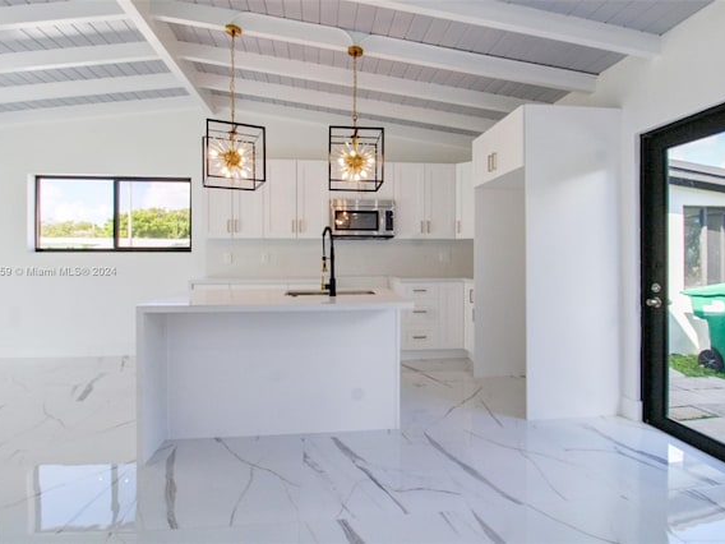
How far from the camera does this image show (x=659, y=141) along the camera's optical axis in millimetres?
2823

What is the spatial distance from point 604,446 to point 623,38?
2.53 m

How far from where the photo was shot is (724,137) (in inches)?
94.2

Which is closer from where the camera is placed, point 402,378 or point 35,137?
point 402,378

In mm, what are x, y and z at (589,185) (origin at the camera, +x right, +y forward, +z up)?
(1617, 3001, 615)

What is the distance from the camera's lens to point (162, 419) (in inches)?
102

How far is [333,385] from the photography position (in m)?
2.78

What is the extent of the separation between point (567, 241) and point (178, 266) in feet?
13.3

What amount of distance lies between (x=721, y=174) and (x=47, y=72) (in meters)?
5.35

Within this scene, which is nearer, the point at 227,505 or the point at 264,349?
the point at 227,505

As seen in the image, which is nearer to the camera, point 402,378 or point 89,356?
point 402,378

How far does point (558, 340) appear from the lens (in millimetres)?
2971

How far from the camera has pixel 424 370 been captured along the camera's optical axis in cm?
421

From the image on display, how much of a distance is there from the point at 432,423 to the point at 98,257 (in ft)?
13.6

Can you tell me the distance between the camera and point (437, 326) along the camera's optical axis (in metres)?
4.55

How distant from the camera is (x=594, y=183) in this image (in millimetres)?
3005

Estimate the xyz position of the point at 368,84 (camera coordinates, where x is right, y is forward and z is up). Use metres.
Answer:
(0.05, 3.81, 1.70)

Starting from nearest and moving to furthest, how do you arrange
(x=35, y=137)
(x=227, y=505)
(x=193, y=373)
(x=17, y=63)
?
(x=227, y=505), (x=193, y=373), (x=17, y=63), (x=35, y=137)

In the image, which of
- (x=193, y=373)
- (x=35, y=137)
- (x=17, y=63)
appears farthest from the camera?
(x=35, y=137)

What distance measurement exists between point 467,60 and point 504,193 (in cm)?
130

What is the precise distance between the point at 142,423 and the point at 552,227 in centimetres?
289

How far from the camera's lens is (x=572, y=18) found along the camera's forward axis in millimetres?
2583

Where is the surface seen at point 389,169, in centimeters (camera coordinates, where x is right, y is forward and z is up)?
(31, 468, 115)
